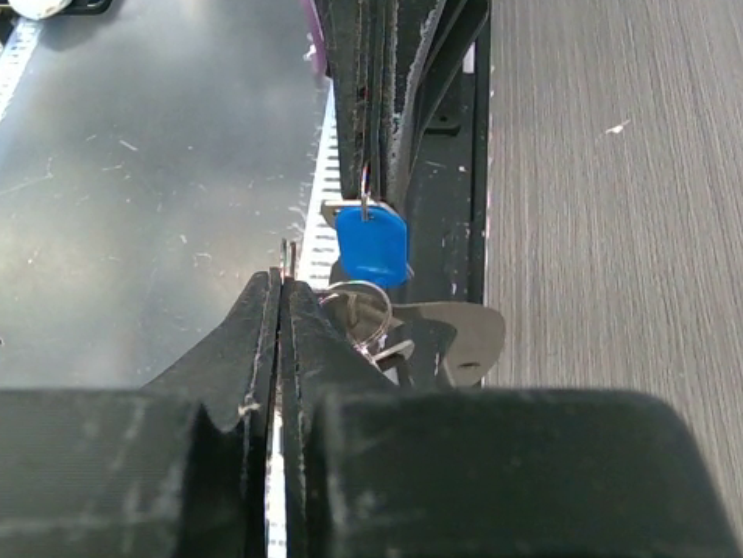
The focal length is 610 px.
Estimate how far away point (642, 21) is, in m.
0.539
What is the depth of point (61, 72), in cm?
63.2
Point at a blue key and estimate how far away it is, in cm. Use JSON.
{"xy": [376, 240], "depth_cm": 18.1}
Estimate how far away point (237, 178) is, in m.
0.526
